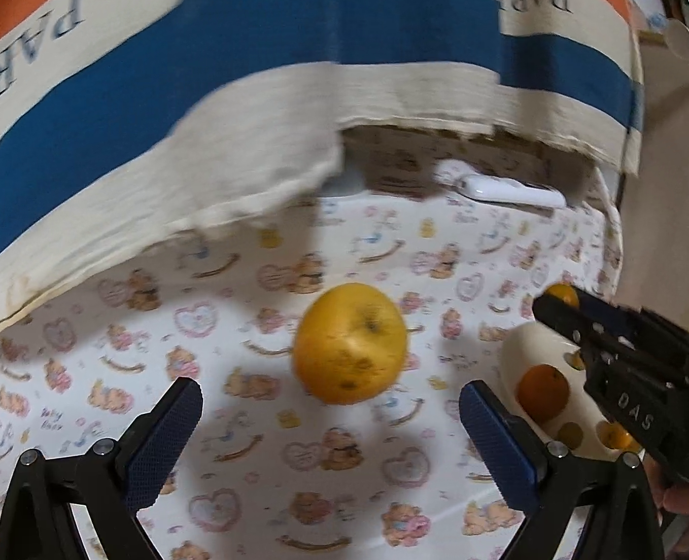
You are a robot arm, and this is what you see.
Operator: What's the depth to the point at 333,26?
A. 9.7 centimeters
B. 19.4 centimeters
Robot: A
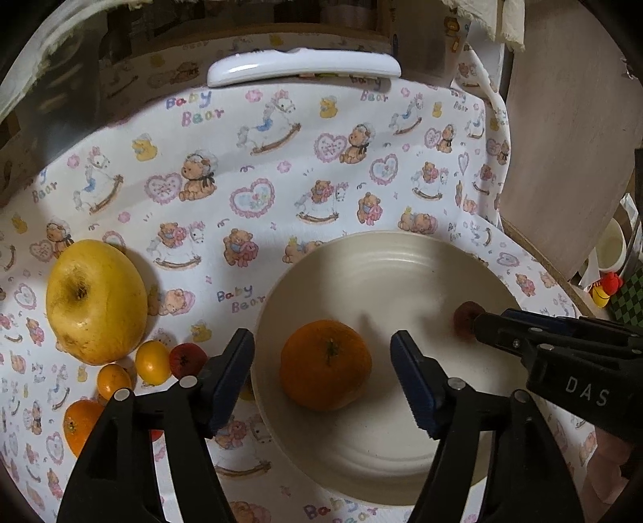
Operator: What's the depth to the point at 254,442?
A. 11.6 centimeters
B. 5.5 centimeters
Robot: A
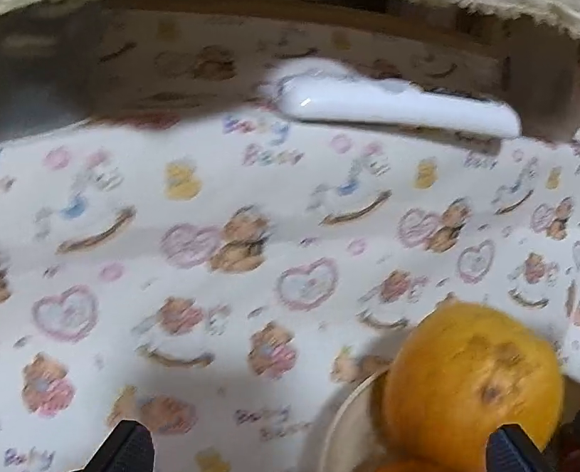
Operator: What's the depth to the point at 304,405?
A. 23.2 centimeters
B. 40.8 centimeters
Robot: A
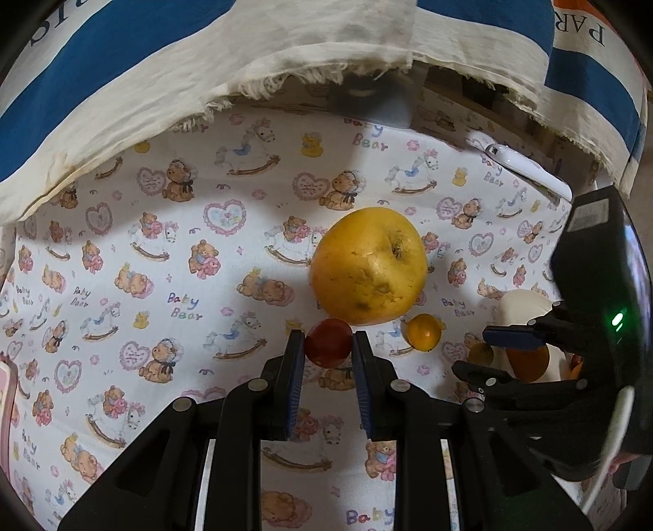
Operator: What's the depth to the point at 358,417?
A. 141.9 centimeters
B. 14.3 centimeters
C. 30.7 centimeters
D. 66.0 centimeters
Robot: B
